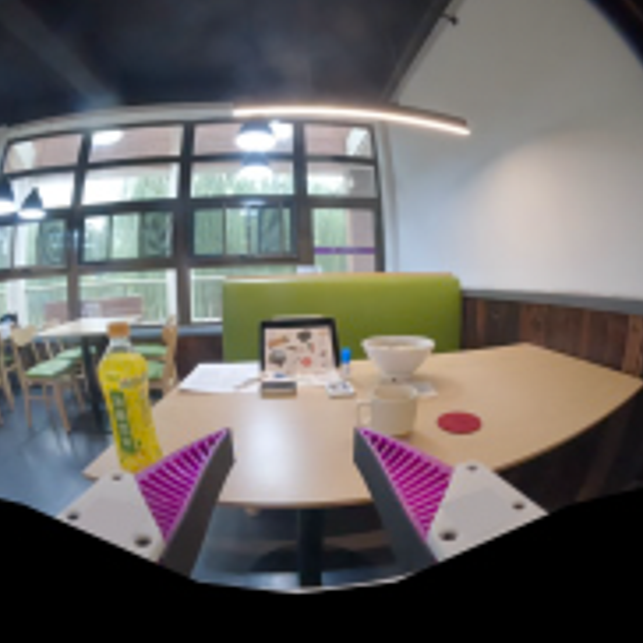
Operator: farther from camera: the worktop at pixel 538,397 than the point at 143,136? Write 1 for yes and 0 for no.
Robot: 0
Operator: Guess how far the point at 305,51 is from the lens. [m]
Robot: Approx. 2.011 meters
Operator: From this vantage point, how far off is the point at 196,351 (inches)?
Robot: Approx. 121.8 inches
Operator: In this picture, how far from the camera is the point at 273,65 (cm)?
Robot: Approx. 222.4 centimeters
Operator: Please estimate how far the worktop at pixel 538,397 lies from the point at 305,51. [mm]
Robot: Approx. 3101 millimeters
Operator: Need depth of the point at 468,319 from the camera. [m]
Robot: Approx. 1.653 meters
